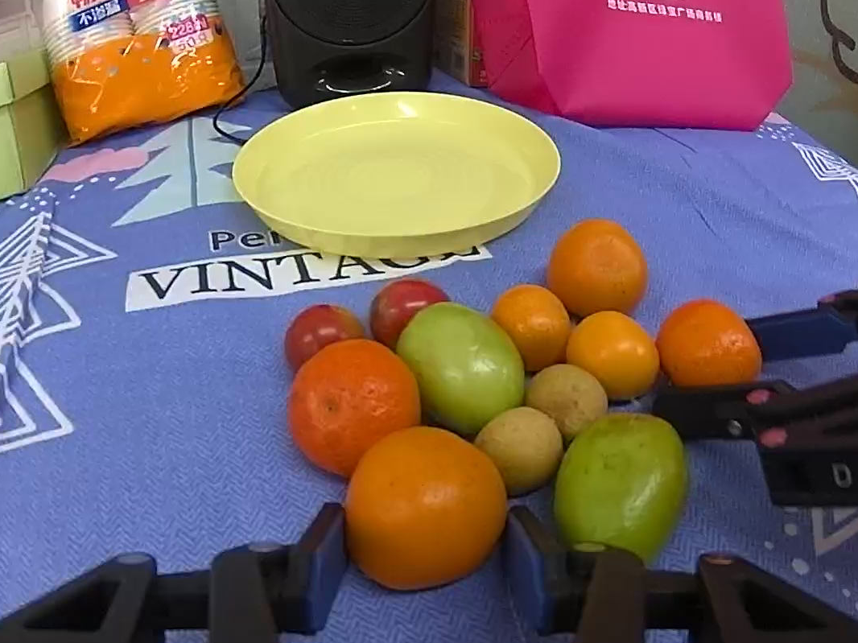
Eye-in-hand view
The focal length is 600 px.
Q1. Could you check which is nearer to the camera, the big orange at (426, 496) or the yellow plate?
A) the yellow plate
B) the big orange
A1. B

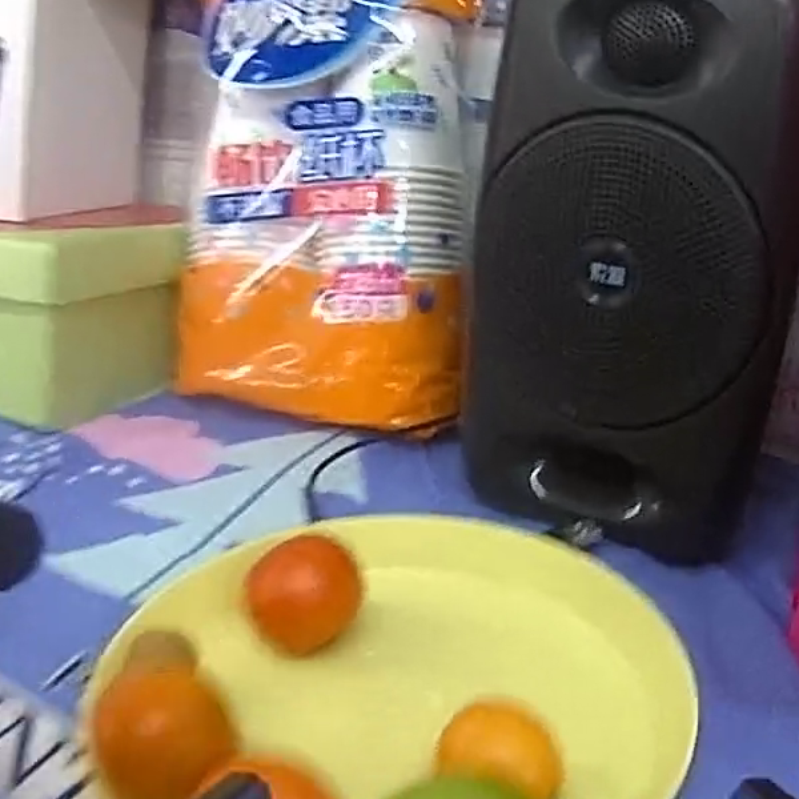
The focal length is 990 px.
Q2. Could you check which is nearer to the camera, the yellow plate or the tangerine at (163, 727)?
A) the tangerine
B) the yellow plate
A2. A

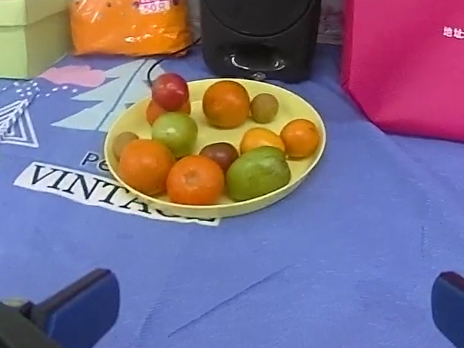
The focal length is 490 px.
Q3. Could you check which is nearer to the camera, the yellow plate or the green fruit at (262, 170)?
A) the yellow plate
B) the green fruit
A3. B

